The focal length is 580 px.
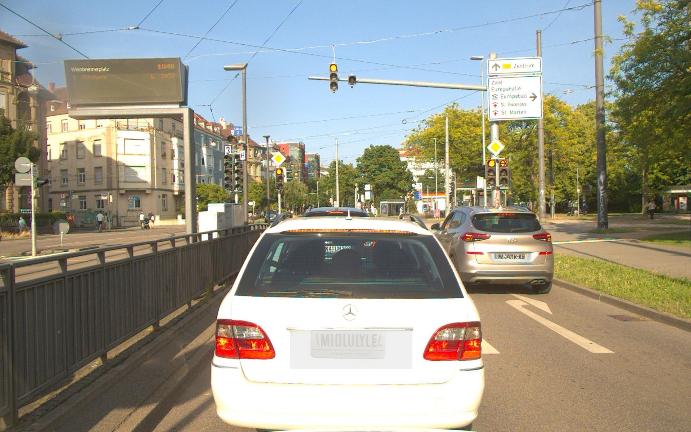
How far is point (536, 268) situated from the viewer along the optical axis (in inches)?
411

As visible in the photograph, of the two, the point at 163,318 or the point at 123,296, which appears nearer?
the point at 123,296

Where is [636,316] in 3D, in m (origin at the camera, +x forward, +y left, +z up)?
(8.85, -4.35, -1.51)

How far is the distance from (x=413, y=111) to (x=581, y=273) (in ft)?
60.9

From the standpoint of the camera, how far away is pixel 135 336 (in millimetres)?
5649

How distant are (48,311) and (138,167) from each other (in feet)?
245

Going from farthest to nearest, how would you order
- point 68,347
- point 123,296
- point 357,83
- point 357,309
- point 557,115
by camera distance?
point 557,115
point 357,83
point 123,296
point 68,347
point 357,309

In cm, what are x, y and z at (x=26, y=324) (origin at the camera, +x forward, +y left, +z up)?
(370, 207, -68)

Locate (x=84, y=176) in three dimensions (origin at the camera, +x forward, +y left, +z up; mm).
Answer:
(78372, 36002, 4683)

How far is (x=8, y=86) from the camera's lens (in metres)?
50.1

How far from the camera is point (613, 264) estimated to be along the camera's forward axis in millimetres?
13556

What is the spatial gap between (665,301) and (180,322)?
744 centimetres

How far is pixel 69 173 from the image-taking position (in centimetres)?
7652

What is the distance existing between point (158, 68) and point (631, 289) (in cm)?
864

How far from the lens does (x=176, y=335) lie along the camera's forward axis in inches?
250

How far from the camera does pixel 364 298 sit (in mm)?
3349

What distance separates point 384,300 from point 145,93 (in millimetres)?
6316

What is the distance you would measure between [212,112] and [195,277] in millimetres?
18138

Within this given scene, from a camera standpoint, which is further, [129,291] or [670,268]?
[670,268]

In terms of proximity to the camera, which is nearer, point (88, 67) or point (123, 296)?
point (123, 296)

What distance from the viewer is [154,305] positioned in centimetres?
625

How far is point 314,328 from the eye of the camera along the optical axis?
325 centimetres

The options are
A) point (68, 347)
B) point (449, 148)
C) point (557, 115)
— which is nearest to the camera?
point (68, 347)
